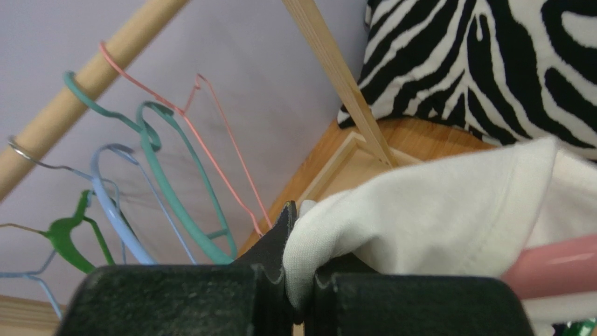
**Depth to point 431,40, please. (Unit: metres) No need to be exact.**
It's roughly 0.61 m from the lens.

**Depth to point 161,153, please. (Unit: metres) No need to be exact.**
It's roughly 0.60 m from the lens.

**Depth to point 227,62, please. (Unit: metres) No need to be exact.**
It's roughly 0.62 m from the lens.

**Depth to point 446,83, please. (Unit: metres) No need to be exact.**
It's roughly 0.60 m from the lens.

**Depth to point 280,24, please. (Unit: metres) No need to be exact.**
It's roughly 0.67 m from the lens.

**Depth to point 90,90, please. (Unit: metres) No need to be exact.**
It's roughly 0.29 m from the lens.

